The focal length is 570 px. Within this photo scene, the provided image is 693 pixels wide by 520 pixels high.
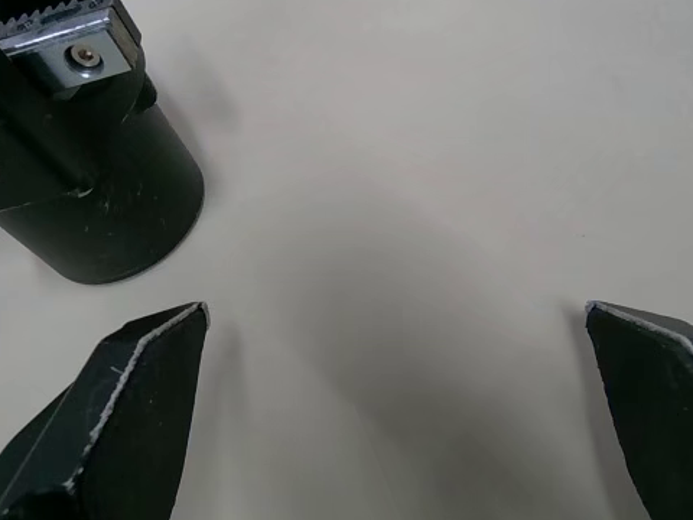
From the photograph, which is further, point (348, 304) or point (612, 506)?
point (348, 304)

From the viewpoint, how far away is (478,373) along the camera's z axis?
0.336 ft

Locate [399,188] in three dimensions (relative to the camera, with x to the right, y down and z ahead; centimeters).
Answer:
(1.2, -1.6, 13.2)

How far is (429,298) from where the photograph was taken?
0.373 feet

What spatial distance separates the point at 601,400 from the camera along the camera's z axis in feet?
0.324

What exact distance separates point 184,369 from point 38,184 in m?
0.040

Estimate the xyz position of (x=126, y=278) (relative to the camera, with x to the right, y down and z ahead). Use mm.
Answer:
(-53, 4, 138)

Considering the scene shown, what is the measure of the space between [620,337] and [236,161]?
0.104 meters

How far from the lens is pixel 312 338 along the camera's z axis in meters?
0.114

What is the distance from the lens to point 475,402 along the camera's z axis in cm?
10.0

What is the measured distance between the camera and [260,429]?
10.6cm

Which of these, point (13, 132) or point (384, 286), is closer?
point (13, 132)

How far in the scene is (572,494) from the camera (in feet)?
0.296

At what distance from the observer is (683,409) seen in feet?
0.231

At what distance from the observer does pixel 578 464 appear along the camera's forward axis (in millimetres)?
93

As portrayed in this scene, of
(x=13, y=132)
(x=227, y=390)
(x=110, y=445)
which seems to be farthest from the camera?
(x=227, y=390)

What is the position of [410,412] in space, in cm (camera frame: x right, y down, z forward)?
(1.2, 2.7, 10.2)

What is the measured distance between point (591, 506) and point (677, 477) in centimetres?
2.1

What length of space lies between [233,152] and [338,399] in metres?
0.078

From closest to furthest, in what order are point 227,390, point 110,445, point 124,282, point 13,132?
point 110,445 → point 13,132 → point 227,390 → point 124,282

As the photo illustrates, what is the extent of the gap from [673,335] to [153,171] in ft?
0.354

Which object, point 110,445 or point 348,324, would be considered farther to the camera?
point 348,324

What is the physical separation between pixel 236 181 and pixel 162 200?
0.068 feet
